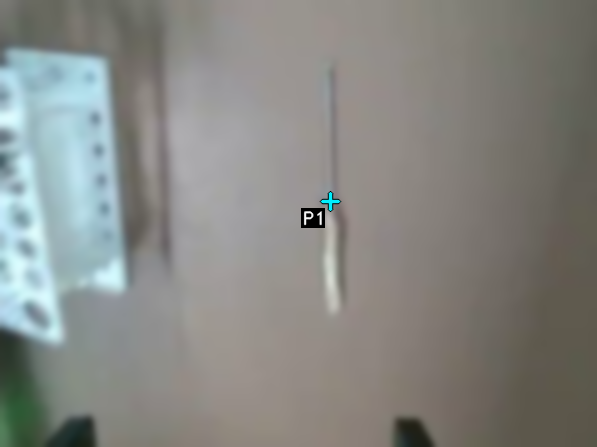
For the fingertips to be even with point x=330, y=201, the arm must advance 23.5 cm.
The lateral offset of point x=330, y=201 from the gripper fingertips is 4.8 cm to the right.
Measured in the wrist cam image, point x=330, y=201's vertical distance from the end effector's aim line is 6.2 cm up.
